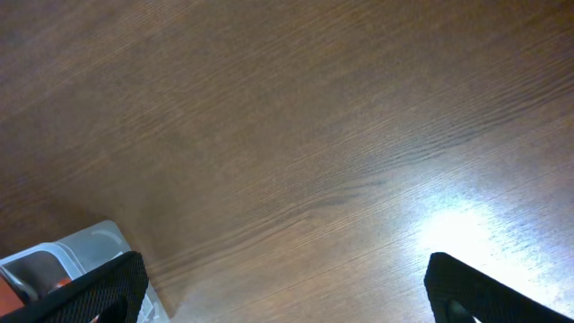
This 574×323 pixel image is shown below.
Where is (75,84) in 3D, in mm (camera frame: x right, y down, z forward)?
(-245, -89, 338)

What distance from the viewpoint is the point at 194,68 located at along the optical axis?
0.331 metres

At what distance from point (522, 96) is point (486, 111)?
4.2cm

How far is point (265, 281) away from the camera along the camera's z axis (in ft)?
1.212

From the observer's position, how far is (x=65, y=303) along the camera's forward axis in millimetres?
62

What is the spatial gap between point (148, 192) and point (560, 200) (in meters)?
0.495

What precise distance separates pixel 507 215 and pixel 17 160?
60.0 cm

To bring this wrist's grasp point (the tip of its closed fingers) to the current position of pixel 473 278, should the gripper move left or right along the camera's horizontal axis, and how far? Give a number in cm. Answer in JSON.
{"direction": "right", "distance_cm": 4.8}

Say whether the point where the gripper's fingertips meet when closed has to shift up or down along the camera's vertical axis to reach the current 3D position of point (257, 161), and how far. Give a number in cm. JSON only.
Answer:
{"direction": "up", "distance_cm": 3.4}

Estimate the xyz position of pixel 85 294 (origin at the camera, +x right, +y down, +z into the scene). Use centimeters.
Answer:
(-4.7, 3.2, 6.8)

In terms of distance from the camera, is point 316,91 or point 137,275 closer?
point 137,275

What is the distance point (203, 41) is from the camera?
1.069 feet

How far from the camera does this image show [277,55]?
0.326 meters

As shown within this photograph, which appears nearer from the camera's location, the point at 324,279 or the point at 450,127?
the point at 450,127

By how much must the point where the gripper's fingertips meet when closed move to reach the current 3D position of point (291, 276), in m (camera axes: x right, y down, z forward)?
(0.009, 0.112, 0.272)

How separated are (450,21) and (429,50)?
38 millimetres

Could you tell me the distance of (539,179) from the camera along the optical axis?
33.9 centimetres

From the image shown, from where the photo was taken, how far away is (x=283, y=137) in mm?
340

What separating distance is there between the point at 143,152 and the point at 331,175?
0.226 m

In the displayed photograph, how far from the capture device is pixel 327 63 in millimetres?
326

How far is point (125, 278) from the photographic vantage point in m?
0.083

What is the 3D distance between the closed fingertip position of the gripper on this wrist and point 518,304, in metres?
0.060

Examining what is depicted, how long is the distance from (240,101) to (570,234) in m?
0.425

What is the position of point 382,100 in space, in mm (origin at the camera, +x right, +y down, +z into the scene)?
(112, -68, 330)
